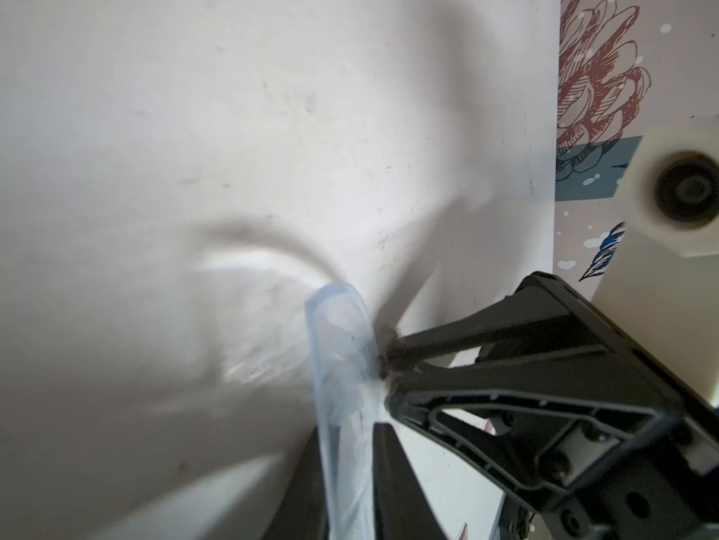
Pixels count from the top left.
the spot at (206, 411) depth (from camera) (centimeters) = 7
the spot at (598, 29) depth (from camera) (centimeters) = 46
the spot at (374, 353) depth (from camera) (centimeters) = 12
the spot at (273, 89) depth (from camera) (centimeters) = 7
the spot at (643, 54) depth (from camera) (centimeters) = 44
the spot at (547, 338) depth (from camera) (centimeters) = 13
